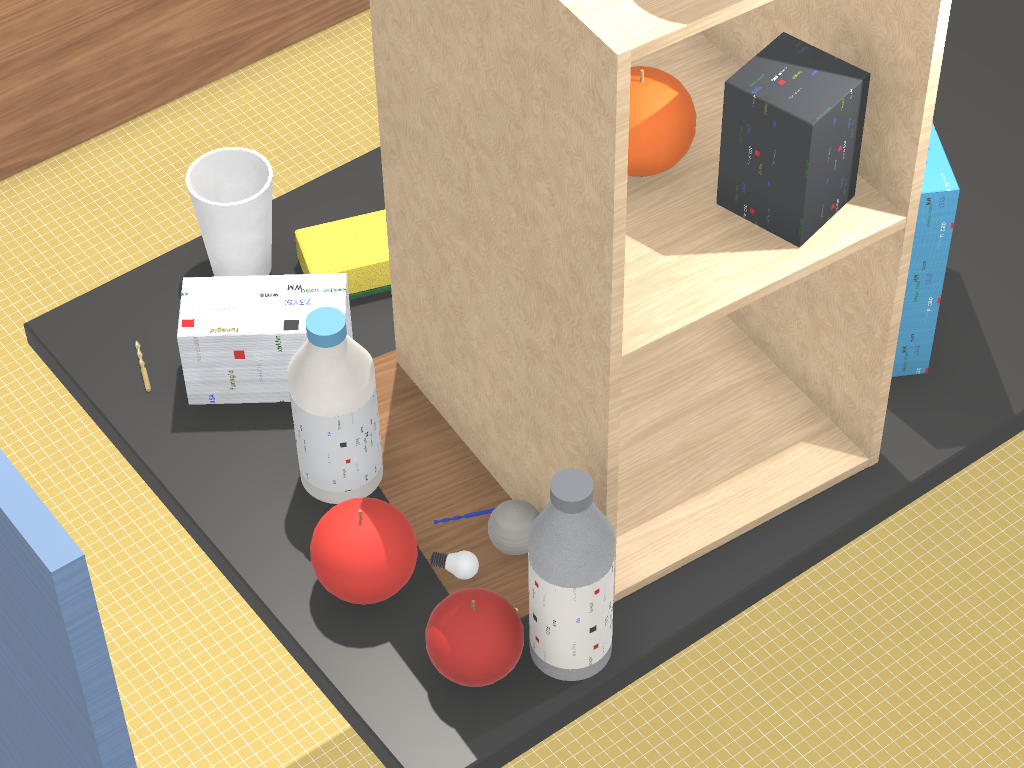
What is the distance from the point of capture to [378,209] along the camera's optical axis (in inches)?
79.75

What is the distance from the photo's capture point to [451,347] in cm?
177.1

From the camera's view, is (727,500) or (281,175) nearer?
(727,500)

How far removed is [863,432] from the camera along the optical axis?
1796 mm

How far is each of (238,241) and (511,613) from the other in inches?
17.73

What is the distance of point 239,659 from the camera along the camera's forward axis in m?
2.659

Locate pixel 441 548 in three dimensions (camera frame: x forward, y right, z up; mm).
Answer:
(1763, -55, -127)

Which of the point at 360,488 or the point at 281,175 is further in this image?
the point at 281,175

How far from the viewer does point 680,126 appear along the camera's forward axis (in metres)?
1.600

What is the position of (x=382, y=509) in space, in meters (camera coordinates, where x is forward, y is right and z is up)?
(1.701, -0.097, -0.094)

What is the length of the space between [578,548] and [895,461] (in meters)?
0.359

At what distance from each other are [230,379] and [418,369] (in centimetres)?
15.3

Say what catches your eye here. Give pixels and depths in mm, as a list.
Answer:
- bulb [457,563]: 1728 mm
- box [249,332]: 1809 mm

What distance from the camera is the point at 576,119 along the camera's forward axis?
141.0cm

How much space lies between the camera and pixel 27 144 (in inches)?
126.37

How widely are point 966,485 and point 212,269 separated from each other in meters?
1.207

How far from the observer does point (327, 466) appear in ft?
5.779

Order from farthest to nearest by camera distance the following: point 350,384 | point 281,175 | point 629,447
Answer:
point 281,175 > point 629,447 > point 350,384
